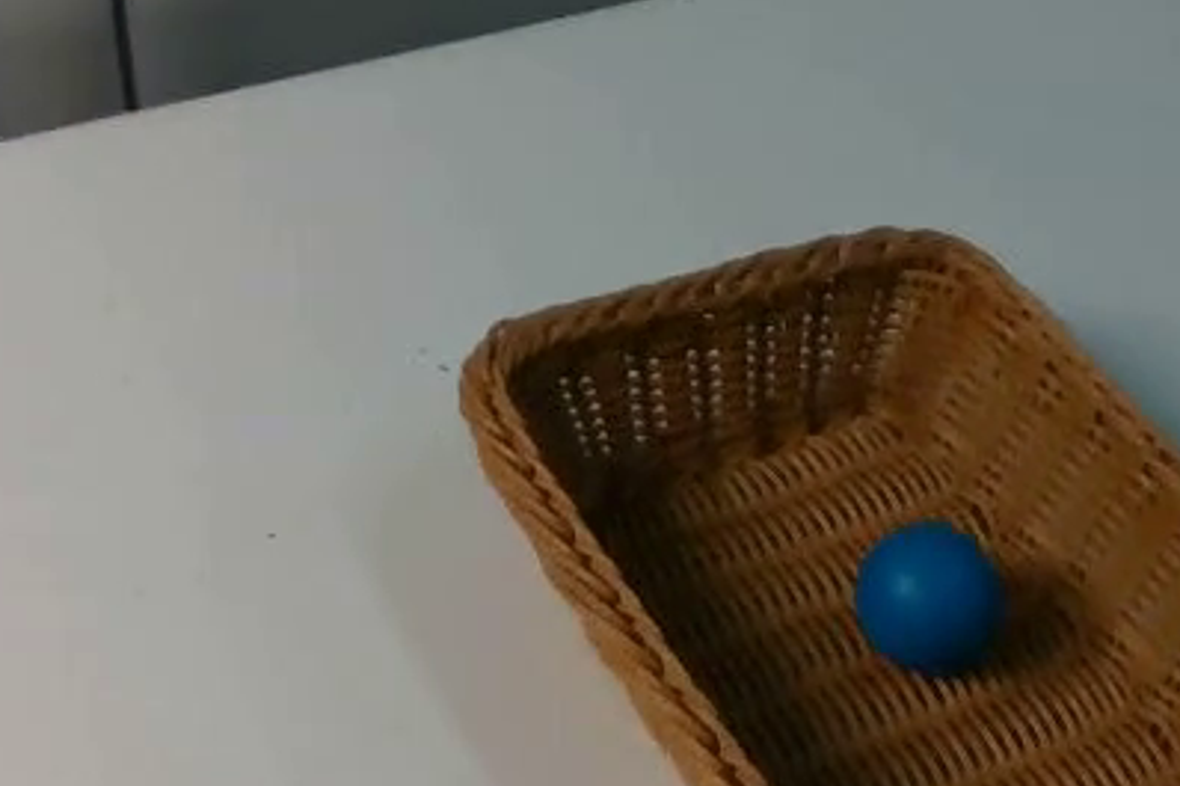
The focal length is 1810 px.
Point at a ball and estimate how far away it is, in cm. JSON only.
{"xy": [923, 597], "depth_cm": 52.4}
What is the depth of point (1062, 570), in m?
0.581
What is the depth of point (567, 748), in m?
0.524
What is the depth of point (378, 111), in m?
0.709
